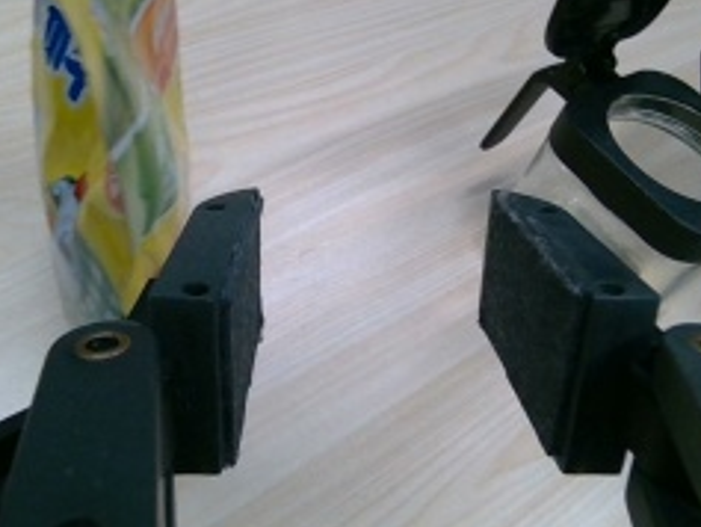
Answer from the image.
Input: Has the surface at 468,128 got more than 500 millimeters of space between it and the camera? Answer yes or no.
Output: no
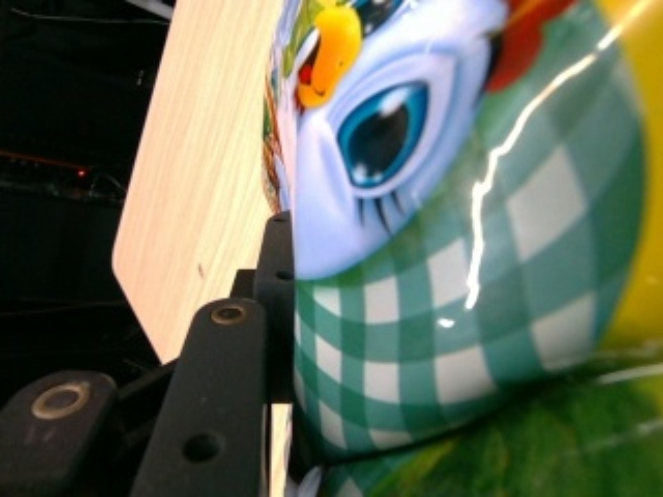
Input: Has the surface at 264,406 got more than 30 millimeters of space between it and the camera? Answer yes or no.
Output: yes
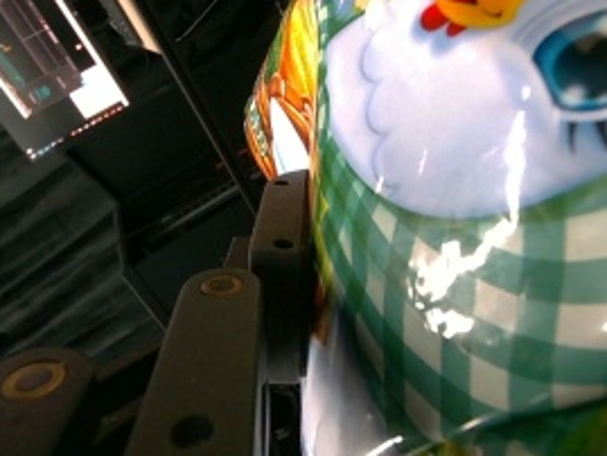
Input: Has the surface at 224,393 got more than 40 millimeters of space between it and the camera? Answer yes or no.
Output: yes
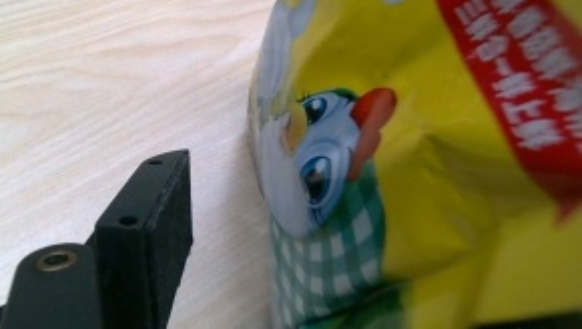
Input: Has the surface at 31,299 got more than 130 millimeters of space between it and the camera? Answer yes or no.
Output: no
